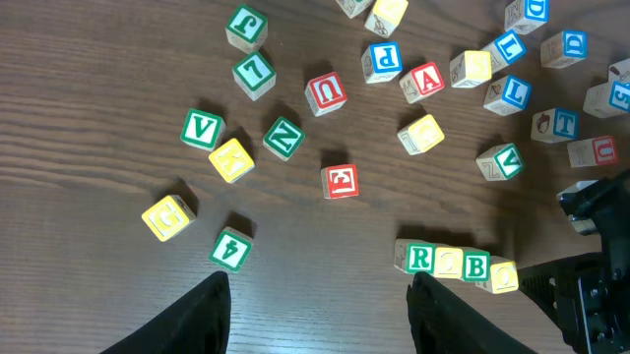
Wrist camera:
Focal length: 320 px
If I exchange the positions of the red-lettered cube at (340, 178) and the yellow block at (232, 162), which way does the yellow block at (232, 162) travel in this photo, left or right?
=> right
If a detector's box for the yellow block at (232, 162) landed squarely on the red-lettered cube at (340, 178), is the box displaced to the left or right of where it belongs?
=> right
